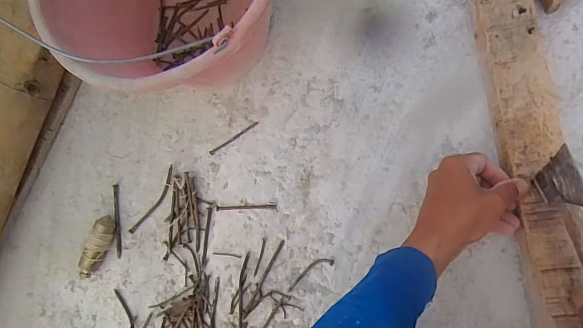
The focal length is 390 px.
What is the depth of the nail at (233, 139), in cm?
49.3
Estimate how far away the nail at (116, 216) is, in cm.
50.7
